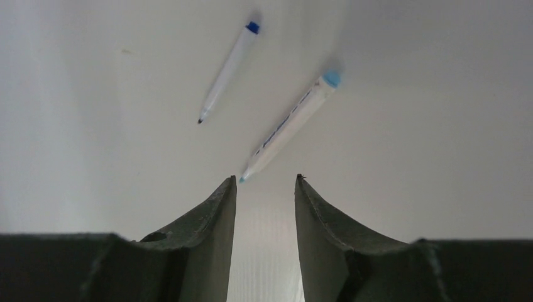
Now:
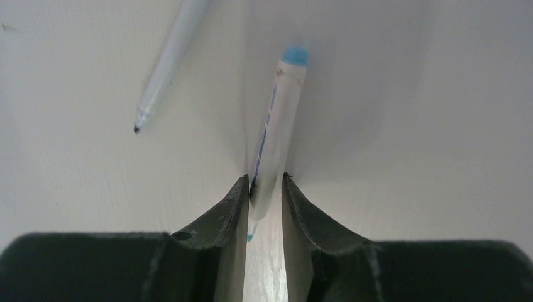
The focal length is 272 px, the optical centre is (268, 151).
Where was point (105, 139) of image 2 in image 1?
[178, 127]
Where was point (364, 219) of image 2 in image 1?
[359, 197]
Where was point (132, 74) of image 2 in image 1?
[201, 83]
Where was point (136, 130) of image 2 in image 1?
[199, 122]
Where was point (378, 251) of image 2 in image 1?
on the gripper
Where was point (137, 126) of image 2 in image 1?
[201, 119]
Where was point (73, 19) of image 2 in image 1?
[167, 46]
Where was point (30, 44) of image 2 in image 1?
[138, 62]
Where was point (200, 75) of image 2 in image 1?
[246, 85]
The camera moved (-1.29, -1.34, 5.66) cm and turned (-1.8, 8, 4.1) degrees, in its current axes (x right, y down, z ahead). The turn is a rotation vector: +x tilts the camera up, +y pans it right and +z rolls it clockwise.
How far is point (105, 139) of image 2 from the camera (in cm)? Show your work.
In image 1: (178, 127)
Lens distortion: small
Corrected for the turn = (178, 127) rotated by (1.8, -8, -4.1) degrees = (131, 125)
Shift in x = 131 - 105 = 26 px
Pixels from centre = 131 - 268 = -137 px
Depth = (focal length * move right - pixels from centre * move ahead) / shift = (272 * (-1.29) - (-137) * 5.66) / 26 = (-350.88 - (-775.42)) / 26 = 424.54 / 26 = 16.3 cm
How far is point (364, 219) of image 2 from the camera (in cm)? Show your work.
In image 1: (359, 197)
Lens distortion: small
Corrected for the turn = (359, 197) rotated by (1.8, -8, -4.1) degrees = (321, 182)
Shift in x = 321 - 364 = -43 px
Pixels from centre = 321 - 268 = 53 px
Depth = (focal length * move right - pixels from centre * move ahead) / shift = (272 * (-1.29) - 53 * 5.66) / (-43) = (-350.88 - 299.98) / (-43) = -650.86 / (-43) = 15.1 cm
